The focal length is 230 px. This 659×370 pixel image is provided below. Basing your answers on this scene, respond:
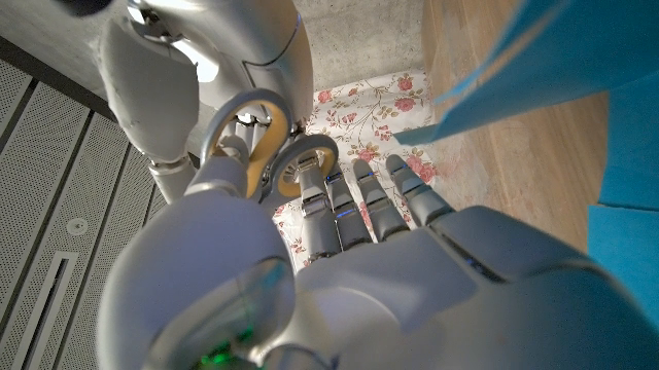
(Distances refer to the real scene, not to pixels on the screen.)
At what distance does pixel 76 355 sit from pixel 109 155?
874mm

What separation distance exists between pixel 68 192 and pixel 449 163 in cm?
155.5

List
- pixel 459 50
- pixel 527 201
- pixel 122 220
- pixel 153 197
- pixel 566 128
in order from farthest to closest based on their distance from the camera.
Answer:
pixel 153 197 > pixel 122 220 > pixel 459 50 > pixel 527 201 > pixel 566 128

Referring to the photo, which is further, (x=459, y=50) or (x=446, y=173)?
(x=446, y=173)

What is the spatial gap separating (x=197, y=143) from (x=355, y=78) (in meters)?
1.170

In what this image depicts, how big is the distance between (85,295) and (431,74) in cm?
168.9

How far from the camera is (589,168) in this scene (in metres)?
0.171

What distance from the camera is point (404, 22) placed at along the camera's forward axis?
0.796m

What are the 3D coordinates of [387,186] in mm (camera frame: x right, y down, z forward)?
(202, -14, 734)

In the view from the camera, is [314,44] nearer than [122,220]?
Yes

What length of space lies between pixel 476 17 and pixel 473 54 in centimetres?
4.6

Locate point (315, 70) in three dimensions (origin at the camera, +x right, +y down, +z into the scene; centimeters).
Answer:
(-3.9, -48.1, 98.9)

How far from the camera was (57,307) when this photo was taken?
99.2cm

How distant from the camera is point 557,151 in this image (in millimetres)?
202

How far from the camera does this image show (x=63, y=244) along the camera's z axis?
102.5 cm

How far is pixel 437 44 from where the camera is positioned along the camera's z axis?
0.593 meters

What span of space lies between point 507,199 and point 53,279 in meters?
1.601

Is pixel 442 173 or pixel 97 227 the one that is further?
pixel 97 227

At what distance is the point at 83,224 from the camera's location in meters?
1.095

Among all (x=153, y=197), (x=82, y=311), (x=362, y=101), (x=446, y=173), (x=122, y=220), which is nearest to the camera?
(x=446, y=173)

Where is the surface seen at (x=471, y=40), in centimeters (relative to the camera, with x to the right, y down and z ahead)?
(23.9, -22.6, 37.3)

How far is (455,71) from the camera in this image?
46.0 cm

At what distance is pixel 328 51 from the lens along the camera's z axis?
2.978ft
